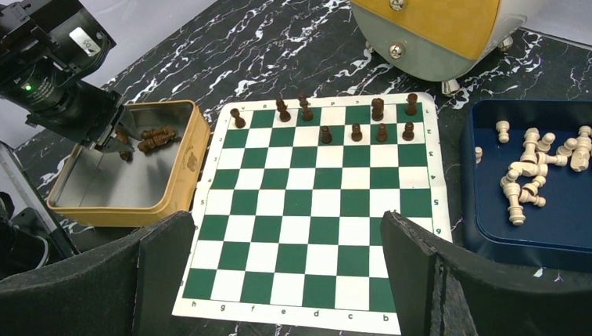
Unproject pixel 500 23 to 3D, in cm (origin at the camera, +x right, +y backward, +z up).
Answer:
(22.0, -36.3, 15.5)

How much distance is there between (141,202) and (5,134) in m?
0.375

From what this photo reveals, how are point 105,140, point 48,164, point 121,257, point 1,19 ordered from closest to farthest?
point 121,257
point 1,19
point 105,140
point 48,164

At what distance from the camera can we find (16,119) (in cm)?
64.8

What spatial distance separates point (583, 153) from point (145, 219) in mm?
546

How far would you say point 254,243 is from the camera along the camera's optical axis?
42.5cm

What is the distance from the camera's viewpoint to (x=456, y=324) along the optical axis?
78 millimetres

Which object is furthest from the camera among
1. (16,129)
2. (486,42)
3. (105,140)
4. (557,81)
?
(16,129)

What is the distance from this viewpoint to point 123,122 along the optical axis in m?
0.458

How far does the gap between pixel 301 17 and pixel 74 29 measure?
430 mm

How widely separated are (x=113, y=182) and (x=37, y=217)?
0.126 meters

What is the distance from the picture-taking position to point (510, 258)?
343mm

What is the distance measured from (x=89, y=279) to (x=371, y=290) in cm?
33.8

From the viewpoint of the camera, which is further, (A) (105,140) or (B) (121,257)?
(A) (105,140)

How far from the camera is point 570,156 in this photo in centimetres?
39.9

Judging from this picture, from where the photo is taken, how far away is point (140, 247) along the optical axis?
100mm

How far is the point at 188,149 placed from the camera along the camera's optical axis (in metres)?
0.469

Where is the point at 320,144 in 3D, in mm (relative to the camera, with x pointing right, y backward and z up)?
(35, -490, 33)

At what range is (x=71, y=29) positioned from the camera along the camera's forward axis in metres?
0.337

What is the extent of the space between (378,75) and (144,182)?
40.1 centimetres

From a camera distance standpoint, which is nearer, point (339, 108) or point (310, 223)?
point (310, 223)

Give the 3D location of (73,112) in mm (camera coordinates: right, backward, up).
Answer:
(-259, -397, 64)
